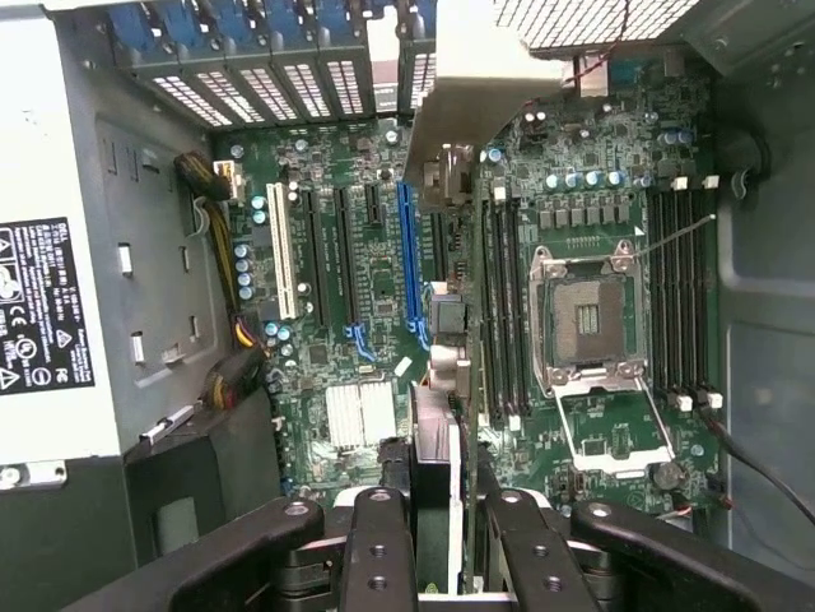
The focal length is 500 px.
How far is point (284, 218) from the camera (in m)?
0.316
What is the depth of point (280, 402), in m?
0.339
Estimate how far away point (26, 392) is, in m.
0.191
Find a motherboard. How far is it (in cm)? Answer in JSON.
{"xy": [592, 184], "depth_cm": 32.2}
